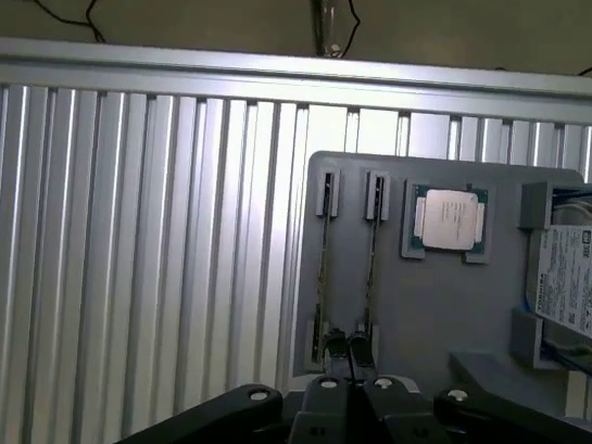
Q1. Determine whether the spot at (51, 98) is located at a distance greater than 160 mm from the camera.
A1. yes

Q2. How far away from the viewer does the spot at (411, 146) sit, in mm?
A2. Somewhere near 327 mm.

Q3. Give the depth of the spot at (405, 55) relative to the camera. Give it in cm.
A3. I'd say 117.5 cm.

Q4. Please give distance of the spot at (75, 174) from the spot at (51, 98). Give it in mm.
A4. 65 mm

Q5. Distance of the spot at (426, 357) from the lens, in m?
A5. Approximately 0.315 m.

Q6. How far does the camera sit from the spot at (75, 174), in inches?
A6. Maybe 13.5 in.

